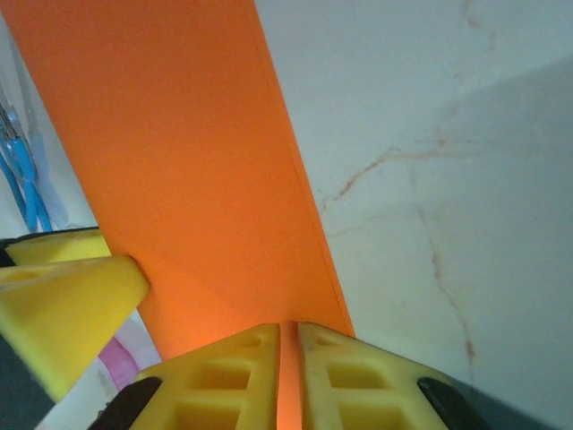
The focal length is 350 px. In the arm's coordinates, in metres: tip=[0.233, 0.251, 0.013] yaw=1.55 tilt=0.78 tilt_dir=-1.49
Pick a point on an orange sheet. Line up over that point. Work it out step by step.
Orange sheet: pixel (159, 91)
Spot straight below the gripper: (289, 340)
Offset right in the picture ≈ -0.043 m
Offset up in the picture ≈ 0.058 m
Picture right, in the arm's axes = (cos(yaw), sin(yaw)) = (cos(1.55), sin(1.55)) = (0.021, 1.000)
Picture up, in the arm's axes = (-sin(yaw), cos(yaw)) = (-1.000, 0.021)
Move = offset right × picture right + offset up × picture up = -0.043 × (0.021, 1.000) + 0.058 × (-1.000, 0.021) = (-0.059, -0.042) m
New position = tip + move = (0.233, 0.251) + (-0.059, -0.042) = (0.174, 0.209) m
Distance to move = √((-0.059)² + (-0.042)²) = 0.072 m
Lined up already (within 0.02 m)? 0.072 ≥ 0.02, so no
